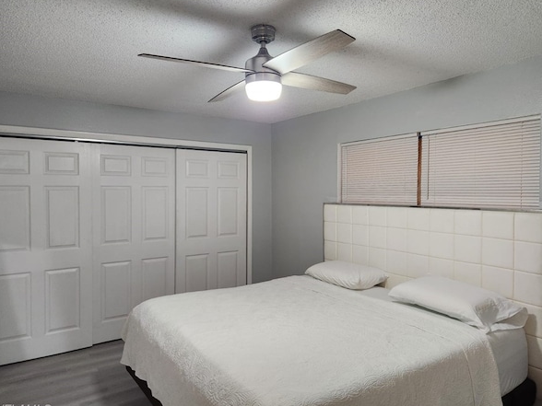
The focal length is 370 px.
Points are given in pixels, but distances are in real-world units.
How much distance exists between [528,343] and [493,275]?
1.51ft

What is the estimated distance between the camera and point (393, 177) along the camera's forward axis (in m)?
3.42

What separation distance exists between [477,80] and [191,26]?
2089mm

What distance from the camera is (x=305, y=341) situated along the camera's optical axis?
6.70 ft

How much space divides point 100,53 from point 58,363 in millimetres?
2773

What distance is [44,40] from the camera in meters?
2.20

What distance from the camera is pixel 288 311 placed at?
255cm

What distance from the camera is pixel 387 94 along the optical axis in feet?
11.0

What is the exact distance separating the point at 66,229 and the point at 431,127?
3.49 meters

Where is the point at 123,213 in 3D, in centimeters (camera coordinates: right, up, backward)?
(-156, -11, -393)

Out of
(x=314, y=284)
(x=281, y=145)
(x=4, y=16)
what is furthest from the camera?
(x=281, y=145)

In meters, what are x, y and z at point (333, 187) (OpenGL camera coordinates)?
(0.67, 0.17, -4.00)

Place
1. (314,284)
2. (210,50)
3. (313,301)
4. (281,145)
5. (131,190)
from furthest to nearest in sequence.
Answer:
(281,145) > (131,190) > (314,284) > (313,301) > (210,50)

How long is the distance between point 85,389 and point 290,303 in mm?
1780

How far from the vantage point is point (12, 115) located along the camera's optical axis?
337 centimetres

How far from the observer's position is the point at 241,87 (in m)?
2.28

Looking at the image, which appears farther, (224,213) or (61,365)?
(224,213)

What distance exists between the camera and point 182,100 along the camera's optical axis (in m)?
3.64

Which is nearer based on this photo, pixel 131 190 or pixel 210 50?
pixel 210 50

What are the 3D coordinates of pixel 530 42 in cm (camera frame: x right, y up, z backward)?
(154, 95, -218)

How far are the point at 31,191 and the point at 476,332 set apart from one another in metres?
3.75

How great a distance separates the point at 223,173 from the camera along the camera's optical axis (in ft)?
14.9
